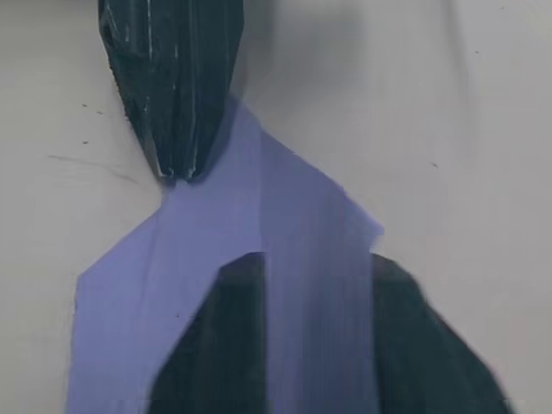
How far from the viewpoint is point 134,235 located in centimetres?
11.7

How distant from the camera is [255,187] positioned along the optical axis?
12.2 cm

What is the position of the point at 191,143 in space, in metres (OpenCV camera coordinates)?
(-0.021, -0.015, 0.122)

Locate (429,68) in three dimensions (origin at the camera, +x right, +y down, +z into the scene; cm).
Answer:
(5.0, -4.5, 16.5)

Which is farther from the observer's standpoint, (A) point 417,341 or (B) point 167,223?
(B) point 167,223

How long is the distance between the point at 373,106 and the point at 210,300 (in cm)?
8.6

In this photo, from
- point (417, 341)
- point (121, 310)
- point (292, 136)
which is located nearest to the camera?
point (417, 341)

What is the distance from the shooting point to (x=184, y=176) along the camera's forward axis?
0.398 feet

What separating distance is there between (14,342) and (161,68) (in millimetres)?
68

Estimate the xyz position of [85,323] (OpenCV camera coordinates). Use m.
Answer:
(-0.041, 0.025, 0.106)

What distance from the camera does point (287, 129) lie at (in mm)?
143

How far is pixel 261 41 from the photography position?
0.153 metres

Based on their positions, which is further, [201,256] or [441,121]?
[441,121]

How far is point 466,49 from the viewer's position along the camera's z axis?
17.3cm

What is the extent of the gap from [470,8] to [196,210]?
131 mm

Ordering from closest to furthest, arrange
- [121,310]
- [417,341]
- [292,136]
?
[417,341], [121,310], [292,136]

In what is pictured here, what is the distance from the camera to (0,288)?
0.109 meters

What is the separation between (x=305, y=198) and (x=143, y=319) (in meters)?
0.047

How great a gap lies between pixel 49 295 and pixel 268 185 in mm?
56

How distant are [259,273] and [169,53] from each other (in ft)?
0.179

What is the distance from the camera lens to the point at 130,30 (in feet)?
0.366

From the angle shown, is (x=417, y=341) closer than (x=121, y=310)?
Yes

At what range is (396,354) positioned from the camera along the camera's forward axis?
0.234 feet
